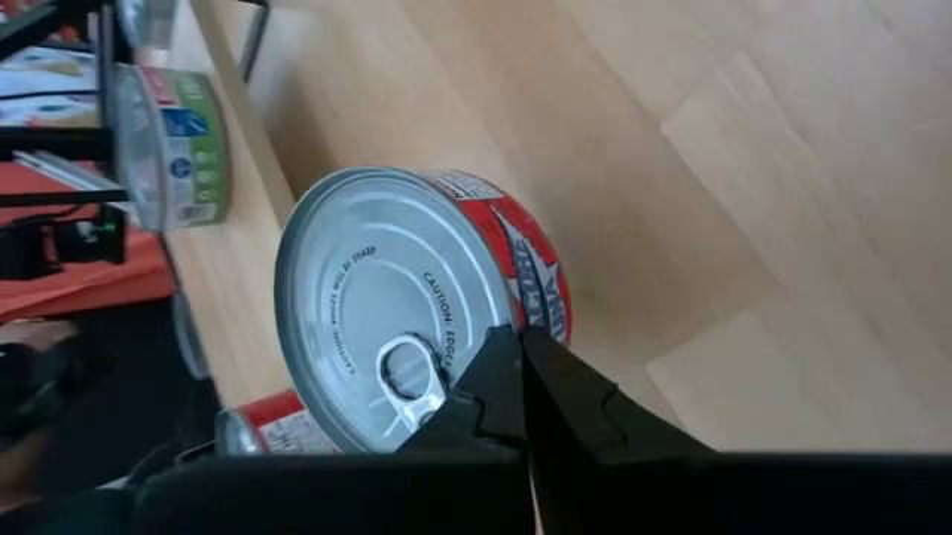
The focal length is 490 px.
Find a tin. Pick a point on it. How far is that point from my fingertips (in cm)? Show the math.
Where the fingertips would meet: pixel (518, 350), depth ≈ 10.9 cm
Tin: pixel (173, 164), depth ≈ 23.6 cm
Ahead = object depth - fingertip depth = 23.6 - 10.9 = 12.7 cm
Right of the fingertips ≈ -15.6 cm
Down from the fingertips ≈ -6.9 cm
Straight-line distance = √(ahead² + right² + down²) = √(12.7² + (-15.6)² + (-6.9)²) = 21.3 cm
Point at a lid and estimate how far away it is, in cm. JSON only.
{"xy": [388, 275], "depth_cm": 12.8}
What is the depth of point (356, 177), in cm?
12.7
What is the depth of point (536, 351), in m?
0.090
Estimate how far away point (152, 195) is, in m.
0.245
